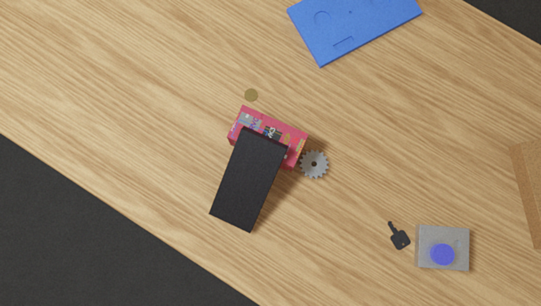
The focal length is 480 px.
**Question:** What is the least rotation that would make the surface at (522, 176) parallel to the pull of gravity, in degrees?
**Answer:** About 0 deg

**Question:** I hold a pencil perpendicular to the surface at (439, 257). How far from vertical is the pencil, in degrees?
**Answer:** About 0 deg

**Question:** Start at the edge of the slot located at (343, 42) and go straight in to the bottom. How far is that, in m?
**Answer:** About 0.004 m

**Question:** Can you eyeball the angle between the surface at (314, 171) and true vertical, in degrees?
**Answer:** About 90 deg

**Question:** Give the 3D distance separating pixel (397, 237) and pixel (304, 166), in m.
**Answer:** About 0.179 m

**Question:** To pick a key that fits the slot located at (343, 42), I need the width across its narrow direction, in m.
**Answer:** About 0.009 m

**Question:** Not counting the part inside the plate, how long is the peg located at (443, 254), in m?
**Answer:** About 0.013 m

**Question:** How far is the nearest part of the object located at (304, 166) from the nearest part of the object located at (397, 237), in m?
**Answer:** About 0.121 m

